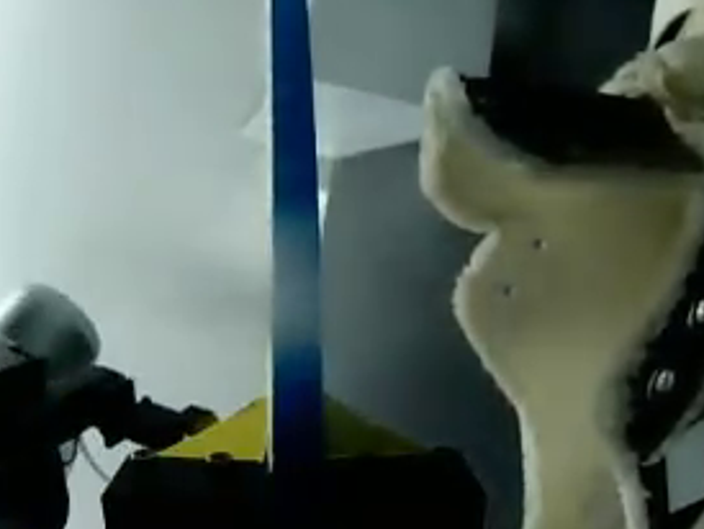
Report the depth value at the spot at x=88, y=476.
About 146.9 centimetres.
Report the depth value at the insole located at x=291, y=245.
About 9.5 centimetres.
Report the depth value at the shoe located at x=682, y=345.
About 11.0 centimetres.
Report the depth value at the spot at x=199, y=201.
About 150.5 centimetres.
